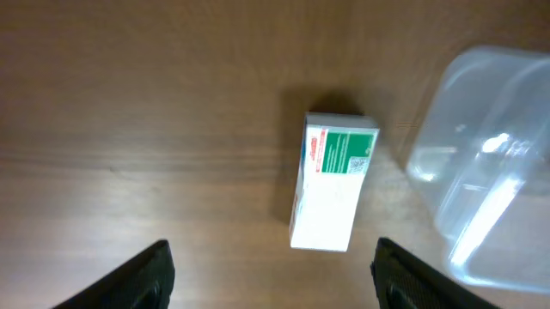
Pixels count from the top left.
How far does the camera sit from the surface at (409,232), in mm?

273

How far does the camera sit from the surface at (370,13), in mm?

182

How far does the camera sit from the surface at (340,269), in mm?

300

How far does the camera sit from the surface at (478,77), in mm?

200

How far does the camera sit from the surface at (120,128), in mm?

223

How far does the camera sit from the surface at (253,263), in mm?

296

